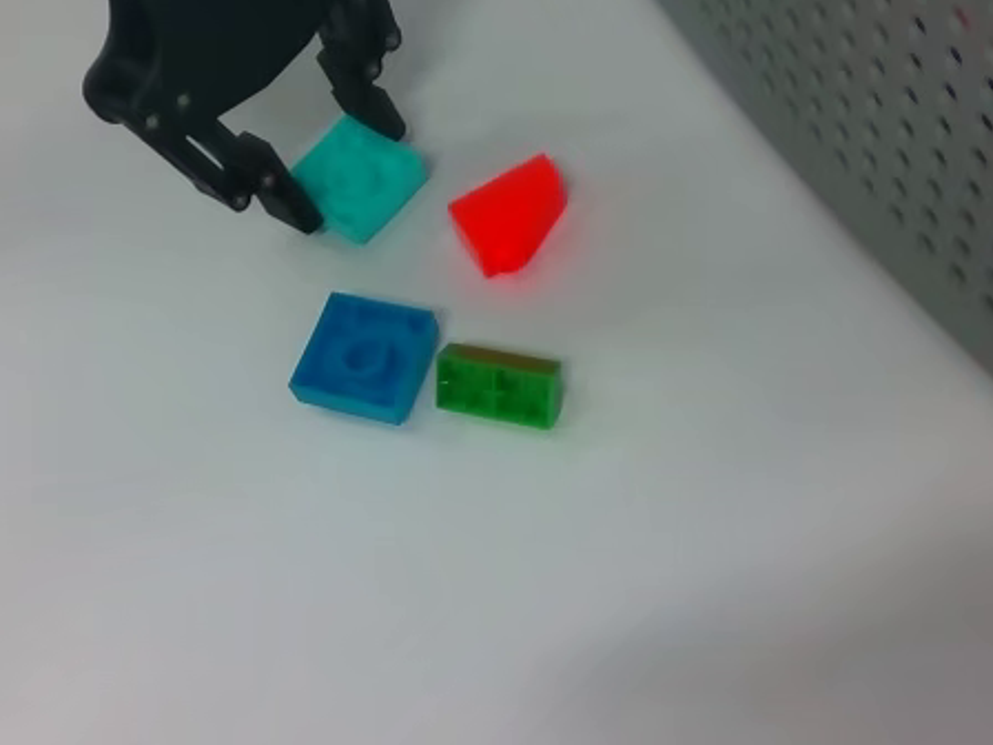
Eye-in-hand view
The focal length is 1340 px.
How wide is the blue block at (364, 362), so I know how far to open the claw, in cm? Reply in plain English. In reality, the blue block at (364, 362) is 3.3 cm wide.
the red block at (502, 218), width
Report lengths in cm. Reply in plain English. Measured across, the red block at (502, 218) comes to 3.2 cm.
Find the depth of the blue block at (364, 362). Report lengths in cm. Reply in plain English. The blue block at (364, 362) has a depth from the camera of 36.1 cm.
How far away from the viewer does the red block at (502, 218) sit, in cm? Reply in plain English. The red block at (502, 218) lies at roughly 37.0 cm from the camera.
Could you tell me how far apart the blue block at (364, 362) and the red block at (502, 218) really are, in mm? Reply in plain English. Taking depth into account, the blue block at (364, 362) and the red block at (502, 218) are 55 mm apart.
